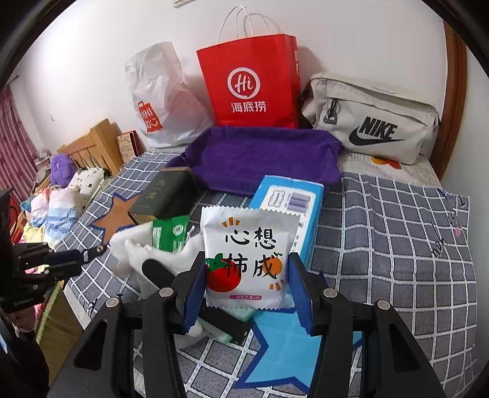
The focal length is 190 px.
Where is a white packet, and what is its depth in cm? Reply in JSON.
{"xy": [247, 243], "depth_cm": 11.1}
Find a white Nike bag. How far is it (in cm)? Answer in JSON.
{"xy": [374, 118], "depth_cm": 30.8}
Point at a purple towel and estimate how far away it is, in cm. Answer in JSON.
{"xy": [228, 159], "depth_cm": 42.4}
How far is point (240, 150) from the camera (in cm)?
44.5
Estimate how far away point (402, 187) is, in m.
0.29
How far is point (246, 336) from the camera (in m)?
0.18
